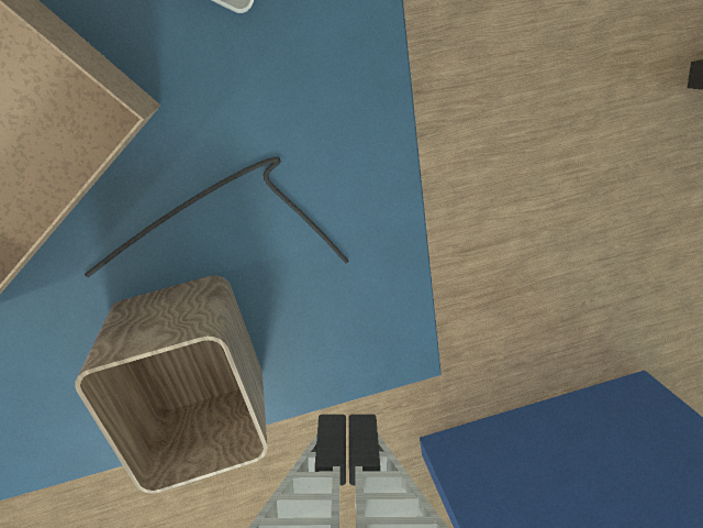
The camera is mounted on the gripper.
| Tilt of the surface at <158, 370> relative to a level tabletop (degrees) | 0 |
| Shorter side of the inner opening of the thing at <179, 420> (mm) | 107 |
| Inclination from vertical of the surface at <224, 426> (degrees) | 0 |
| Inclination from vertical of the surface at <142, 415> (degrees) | 0 |
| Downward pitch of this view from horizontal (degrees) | 62 |
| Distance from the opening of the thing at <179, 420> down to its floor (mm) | 100 |
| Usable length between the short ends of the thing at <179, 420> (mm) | 131 |
